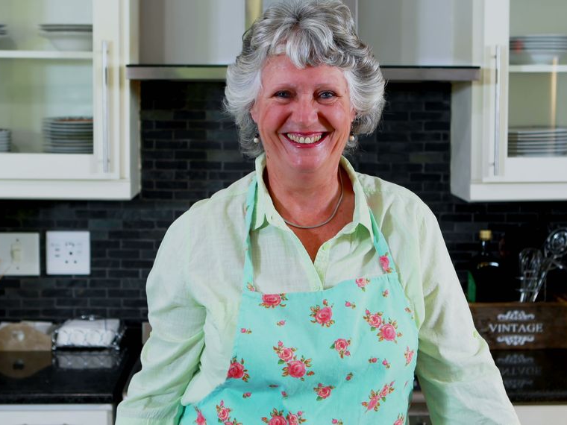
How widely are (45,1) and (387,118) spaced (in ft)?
3.55

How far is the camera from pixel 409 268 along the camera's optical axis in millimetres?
1688

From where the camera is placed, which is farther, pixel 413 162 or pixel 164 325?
pixel 413 162

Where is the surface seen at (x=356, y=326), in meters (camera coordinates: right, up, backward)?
(0.13, -0.20, -1.66)

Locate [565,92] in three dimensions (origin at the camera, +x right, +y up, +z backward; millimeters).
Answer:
(795, 338, -2673)

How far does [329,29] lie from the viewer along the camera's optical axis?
163cm

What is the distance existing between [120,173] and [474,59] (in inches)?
40.2

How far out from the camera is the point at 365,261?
67.2 inches

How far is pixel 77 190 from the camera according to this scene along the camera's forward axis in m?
2.63

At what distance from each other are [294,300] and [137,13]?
1.40 meters

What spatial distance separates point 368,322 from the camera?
166 centimetres

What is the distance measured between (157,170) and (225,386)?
141cm

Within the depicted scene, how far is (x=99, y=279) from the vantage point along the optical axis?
302 centimetres

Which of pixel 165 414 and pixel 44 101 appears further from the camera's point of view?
pixel 44 101

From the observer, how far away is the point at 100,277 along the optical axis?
302 cm

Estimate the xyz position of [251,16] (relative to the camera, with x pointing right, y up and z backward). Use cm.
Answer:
(-9, 55, -268)

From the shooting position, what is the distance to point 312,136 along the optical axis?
1.65 m

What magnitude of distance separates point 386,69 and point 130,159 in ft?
2.46

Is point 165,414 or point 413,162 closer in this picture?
point 165,414

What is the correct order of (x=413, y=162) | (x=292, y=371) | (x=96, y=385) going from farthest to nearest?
1. (x=413, y=162)
2. (x=96, y=385)
3. (x=292, y=371)

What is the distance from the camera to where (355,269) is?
170 centimetres

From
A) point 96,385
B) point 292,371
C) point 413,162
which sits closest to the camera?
point 292,371

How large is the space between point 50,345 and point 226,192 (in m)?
1.27
